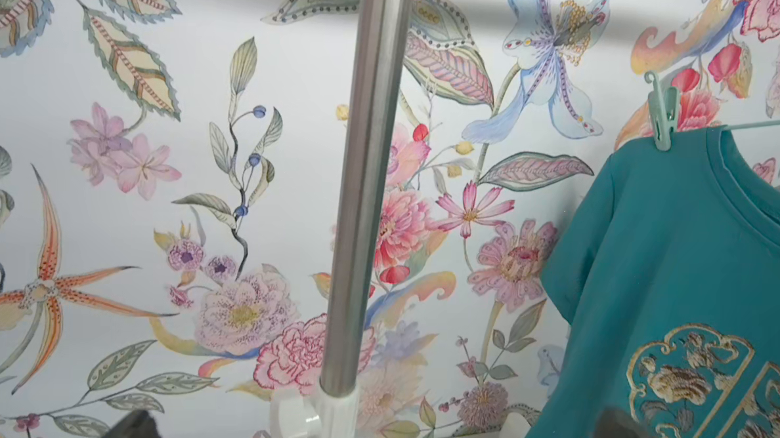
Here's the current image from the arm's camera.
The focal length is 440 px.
Q: Which side of the clothespin near (666, 124) is its far side from the gripper, left or right, as the camera sees it?
A: Right
Q: Would a gripper starting at the left edge of the image have less or more risk of hitting the clothespin near (666, 124) than one at the right edge?
A: Less
